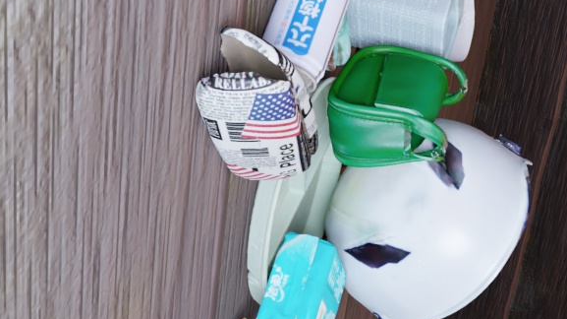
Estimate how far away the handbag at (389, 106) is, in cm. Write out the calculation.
Edges: (328, 92), (466, 92)
Real size ≈ 13.0 cm
Apparent size = 466 − 328 = 138 px
Focal length ≈ 900 px
Distance = focal length × real size / apparent size = 900 × 13.0 / 138 = 84.8 cm
